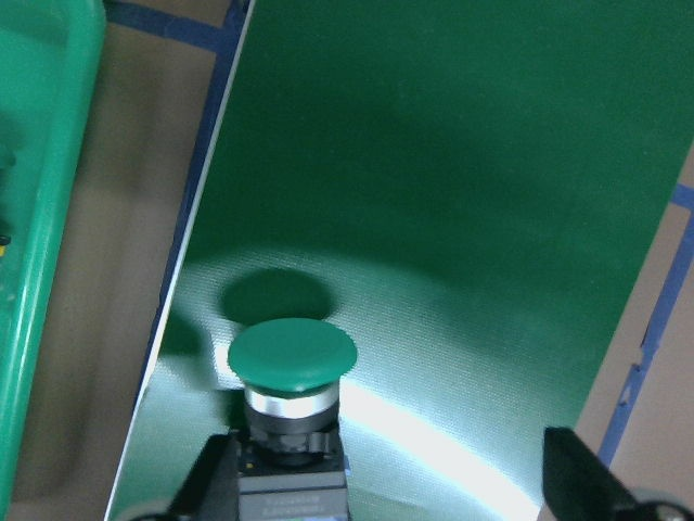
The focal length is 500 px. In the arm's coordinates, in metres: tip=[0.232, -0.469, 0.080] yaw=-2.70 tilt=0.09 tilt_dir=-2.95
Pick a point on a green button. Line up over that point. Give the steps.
Green button: at (287, 355)
Where the gripper would land: (379, 419)
Error right in the image ≈ -0.030 m
Error up in the image ≈ 0.030 m
Image right, in the arm's axes = (cos(yaw), sin(yaw)) = (cos(-2.70), sin(-2.70)) = (-0.904, -0.427)
Image up, in the arm's axes = (-sin(yaw), cos(yaw)) = (0.427, -0.904)
Move = error right × image right + error up × image up = -0.030 × (-0.904, -0.427) + 0.030 × (0.427, -0.904) = (0.040, -0.014) m
Goal = tip + move = (0.232, -0.469) + (0.040, -0.014) = (0.272, -0.483) m
Distance to move = √(0.040² + (-0.014)²) = 0.042 m
Lined up before the move (within 0.02 m)? 0.042 ≥ 0.02, so no
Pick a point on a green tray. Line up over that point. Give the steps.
Green tray: at (51, 38)
Where the gripper would land: (379, 419)
Error right in the image ≈ -0.125 m
Error up in the image ≈ 0.143 m
Image right, in the arm's axes = (cos(yaw), sin(yaw)) = (cos(-2.70), sin(-2.70)) = (-0.904, -0.427)
Image up, in the arm's axes = (-sin(yaw), cos(yaw)) = (0.427, -0.904)
Move = error right × image right + error up × image up = -0.125 × (-0.904, -0.427) + 0.143 × (0.427, -0.904) = (0.174, -0.076) m
Goal = tip + move = (0.232, -0.469) + (0.174, -0.076) = (0.406, -0.545) m
Distance to move = √(0.174² + (-0.076)²) = 0.190 m
Lined up before the move (within 0.02 m)? 0.190 ≥ 0.02, so no
